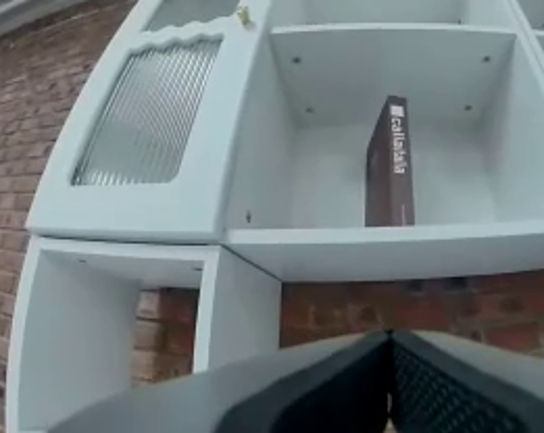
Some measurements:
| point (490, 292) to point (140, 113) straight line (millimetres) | 649 |
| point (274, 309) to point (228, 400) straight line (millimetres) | 426 |
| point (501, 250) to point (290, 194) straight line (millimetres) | 368 |
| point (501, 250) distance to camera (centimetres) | 31 |
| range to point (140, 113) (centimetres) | 43 |
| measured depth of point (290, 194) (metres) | 0.58 |
